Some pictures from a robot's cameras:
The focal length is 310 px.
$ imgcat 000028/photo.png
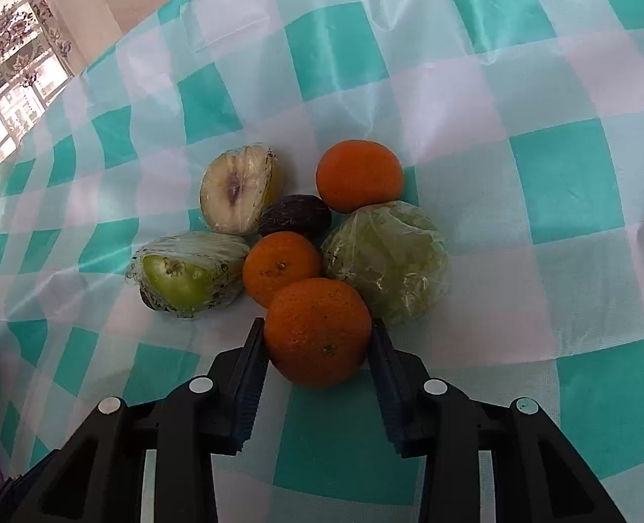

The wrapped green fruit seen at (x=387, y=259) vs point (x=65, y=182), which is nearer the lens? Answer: The wrapped green fruit seen at (x=387, y=259).
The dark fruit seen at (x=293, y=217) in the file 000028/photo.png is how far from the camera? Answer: 15.7 cm.
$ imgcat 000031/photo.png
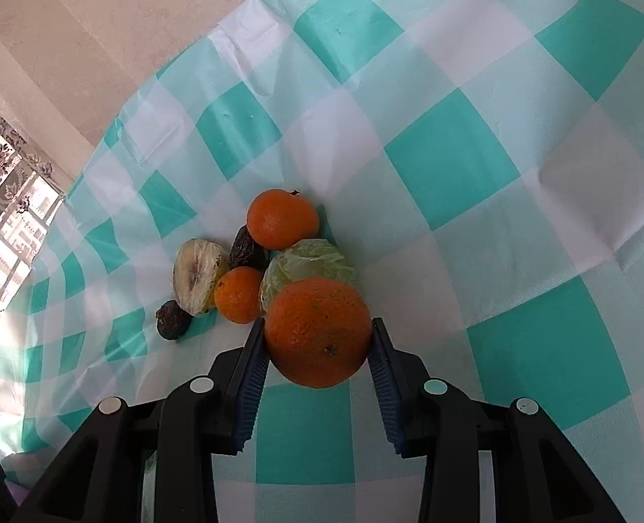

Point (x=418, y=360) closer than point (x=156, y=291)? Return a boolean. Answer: True
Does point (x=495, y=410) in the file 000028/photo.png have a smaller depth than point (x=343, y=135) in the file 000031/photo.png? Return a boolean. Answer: True
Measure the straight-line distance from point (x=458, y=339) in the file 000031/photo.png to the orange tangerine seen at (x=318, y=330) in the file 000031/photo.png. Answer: 6.3 cm.
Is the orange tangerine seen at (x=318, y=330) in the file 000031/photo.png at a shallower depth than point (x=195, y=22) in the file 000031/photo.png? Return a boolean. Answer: True
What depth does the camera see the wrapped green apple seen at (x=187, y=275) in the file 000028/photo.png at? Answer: 13.8 cm.
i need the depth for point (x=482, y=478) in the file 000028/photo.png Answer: 8.3 cm.
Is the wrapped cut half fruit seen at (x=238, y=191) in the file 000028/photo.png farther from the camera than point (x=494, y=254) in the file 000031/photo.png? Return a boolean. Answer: True
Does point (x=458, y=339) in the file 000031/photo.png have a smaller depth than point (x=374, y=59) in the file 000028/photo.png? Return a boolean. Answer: True
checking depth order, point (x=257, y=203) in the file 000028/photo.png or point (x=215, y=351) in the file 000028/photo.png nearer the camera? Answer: Point (x=215, y=351) in the file 000028/photo.png.
